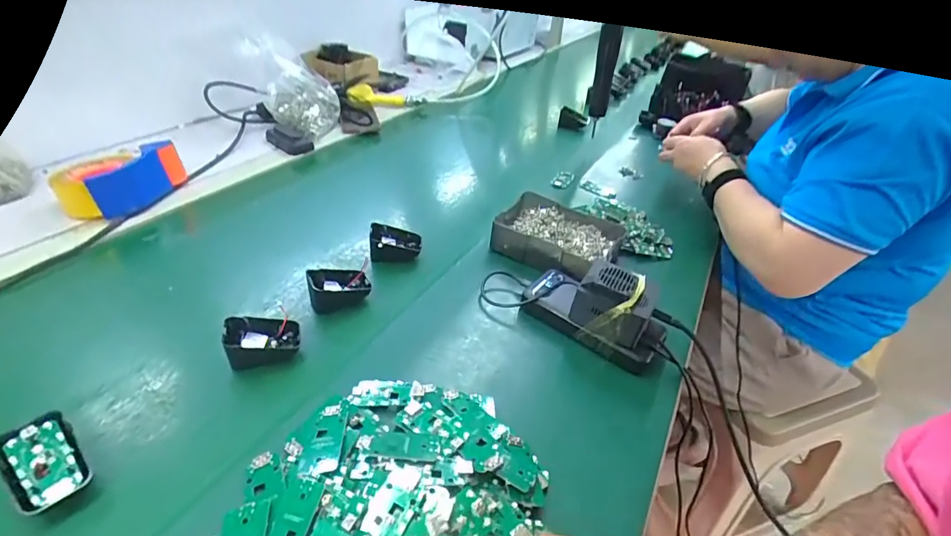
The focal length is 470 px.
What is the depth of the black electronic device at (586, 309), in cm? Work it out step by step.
Endpoints: (526, 286), (653, 359)
Real size: about 16.1 cm
Size in the image = sqrt((653 - 526)^2 + (359 - 286)^2) = 146 px
Depth = focal length * real size / size in the image = 470 * 16.1 / 146 = 51.8 cm
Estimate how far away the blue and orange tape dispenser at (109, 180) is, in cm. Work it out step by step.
Endpoints: (58, 201), (183, 165)
Real size: about 18.6 cm
Size in the image = sqrt((183 - 58)^2 + (201 - 165)^2) = 130 px
Depth = focal length * real size / size in the image = 470 * 18.6 / 130 = 67.2 cm
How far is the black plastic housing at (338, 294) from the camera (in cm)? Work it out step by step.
Endpoints: (307, 288), (372, 288)
Real size: about 7.5 cm
Size in the image = 372 - 307 = 65 px
Depth = focal length * real size / size in the image = 470 * 7.5 / 65 = 54.2 cm
